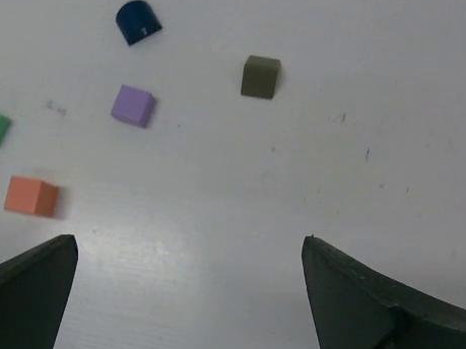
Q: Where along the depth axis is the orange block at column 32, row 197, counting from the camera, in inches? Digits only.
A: 13.0
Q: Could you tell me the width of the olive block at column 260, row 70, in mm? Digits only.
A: 30
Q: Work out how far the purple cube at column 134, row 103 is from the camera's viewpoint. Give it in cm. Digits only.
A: 35.0
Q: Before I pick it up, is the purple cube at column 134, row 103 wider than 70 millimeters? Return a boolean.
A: False
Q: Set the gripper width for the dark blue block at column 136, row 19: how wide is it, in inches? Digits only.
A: 1.4
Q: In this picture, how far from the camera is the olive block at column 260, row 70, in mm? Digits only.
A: 341
